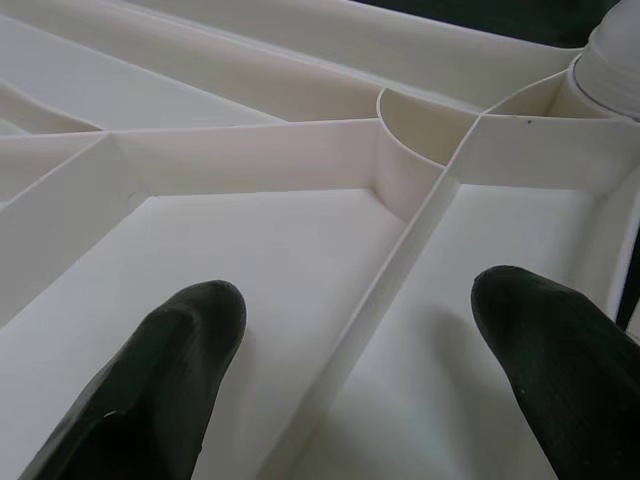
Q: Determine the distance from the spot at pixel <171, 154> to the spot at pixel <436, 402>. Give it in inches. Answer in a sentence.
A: A string stretched from the spot at pixel <171, 154> to the spot at pixel <436, 402> would measure 5.7in.
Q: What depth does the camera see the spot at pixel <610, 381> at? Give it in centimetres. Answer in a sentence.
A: The spot at pixel <610, 381> sits 5.8cm from the camera.
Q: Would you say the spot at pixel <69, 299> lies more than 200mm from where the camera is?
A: No.
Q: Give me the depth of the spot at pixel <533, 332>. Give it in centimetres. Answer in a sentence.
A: The spot at pixel <533, 332> has a depth from the camera of 7.7cm.
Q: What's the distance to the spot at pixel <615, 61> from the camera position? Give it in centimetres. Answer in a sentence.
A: The spot at pixel <615, 61> is at a depth of 14.0cm.
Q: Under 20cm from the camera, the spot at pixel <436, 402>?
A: Yes.
